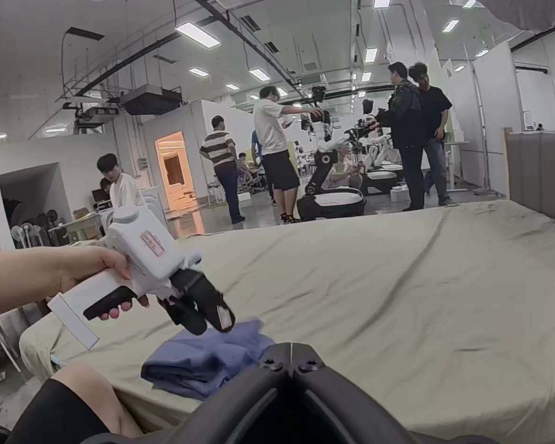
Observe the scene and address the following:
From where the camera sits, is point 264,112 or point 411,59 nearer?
point 264,112

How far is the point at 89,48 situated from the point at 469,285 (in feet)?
29.554

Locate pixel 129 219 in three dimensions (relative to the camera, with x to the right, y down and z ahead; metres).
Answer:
(-0.199, -0.005, 0.326)

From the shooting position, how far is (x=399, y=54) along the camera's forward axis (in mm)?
5166

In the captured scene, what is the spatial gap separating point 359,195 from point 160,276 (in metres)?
2.703

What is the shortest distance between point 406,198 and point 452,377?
3.486 m

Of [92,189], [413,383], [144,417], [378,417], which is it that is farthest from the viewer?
[92,189]

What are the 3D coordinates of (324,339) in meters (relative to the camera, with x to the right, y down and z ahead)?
(0.089, 0.223, 0.472)

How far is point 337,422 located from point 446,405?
0.337 m

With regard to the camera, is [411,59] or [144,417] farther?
[411,59]

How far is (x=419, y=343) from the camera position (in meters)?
0.390

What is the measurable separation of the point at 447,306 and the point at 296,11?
8174 millimetres

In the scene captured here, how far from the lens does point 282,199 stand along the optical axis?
10.082 feet

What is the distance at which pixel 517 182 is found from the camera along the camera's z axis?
3.106ft

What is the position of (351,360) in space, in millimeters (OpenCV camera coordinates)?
(122, 231, 397)

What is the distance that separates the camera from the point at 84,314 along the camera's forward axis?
0.262m

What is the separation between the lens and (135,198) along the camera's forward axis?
223.4 centimetres

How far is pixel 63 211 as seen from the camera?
5967 mm

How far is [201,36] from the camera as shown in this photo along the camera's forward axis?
161.70 inches

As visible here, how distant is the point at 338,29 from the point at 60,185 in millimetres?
9139

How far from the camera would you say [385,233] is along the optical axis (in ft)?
3.230

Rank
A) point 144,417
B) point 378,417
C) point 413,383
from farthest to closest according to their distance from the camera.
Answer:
1. point 144,417
2. point 413,383
3. point 378,417

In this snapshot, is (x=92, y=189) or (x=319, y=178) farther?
(x=92, y=189)
